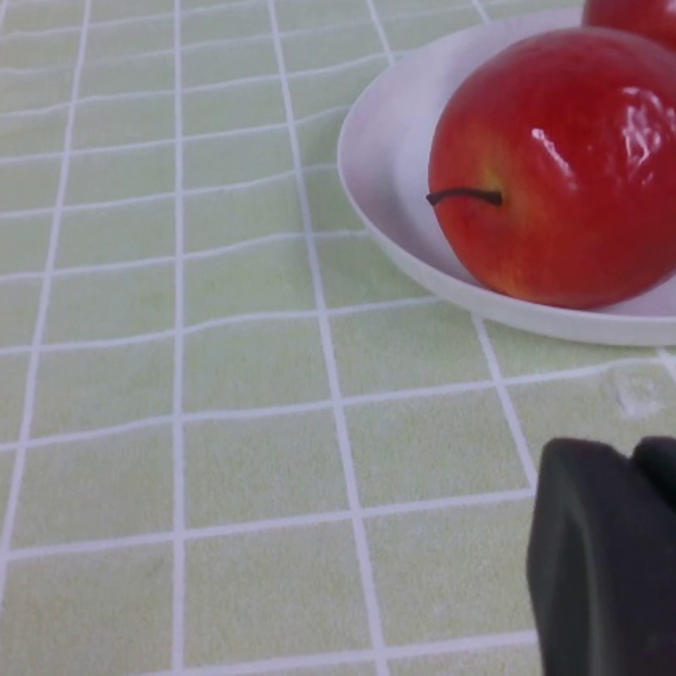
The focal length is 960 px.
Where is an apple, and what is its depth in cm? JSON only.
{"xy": [586, 147], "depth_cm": 25.0}
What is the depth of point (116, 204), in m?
0.38
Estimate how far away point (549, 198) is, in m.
0.26
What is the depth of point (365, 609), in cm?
23.7
